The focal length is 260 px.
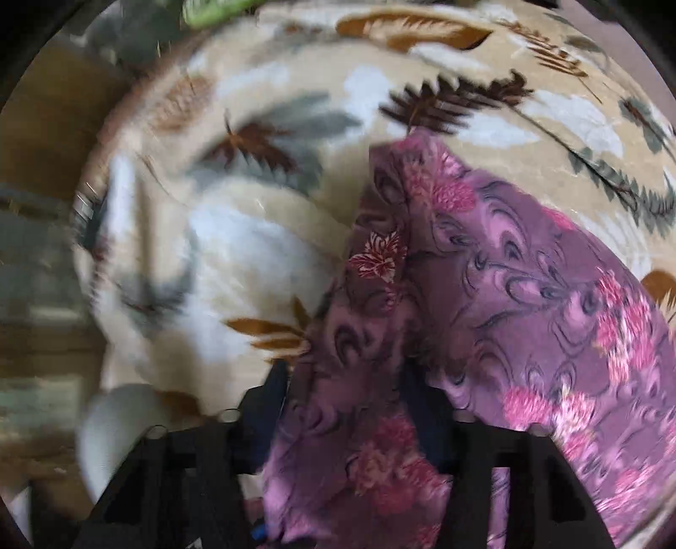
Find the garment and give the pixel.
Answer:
(485,295)

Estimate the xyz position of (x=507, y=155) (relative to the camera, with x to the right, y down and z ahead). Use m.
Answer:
(0.108, -0.093, 0.123)

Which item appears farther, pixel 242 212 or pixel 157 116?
pixel 157 116

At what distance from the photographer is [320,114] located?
0.501 ft

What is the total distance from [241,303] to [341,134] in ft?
0.410

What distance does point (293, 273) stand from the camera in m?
0.140

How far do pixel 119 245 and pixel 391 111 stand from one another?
0.796 ft

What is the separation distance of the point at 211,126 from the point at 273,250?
0.534 feet

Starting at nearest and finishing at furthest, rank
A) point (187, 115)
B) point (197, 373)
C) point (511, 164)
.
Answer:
point (511, 164)
point (197, 373)
point (187, 115)

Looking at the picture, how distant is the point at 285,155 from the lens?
15.3 centimetres

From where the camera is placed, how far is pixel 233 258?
0.141m

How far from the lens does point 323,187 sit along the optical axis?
0.144m

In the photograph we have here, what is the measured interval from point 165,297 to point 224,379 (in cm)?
8.1

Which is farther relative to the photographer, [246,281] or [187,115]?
[187,115]

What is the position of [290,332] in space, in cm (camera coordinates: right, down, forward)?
(-2.7, 1.9, 14.0)

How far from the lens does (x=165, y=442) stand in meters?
0.057

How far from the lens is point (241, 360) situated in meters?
0.145

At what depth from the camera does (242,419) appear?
7.4 cm
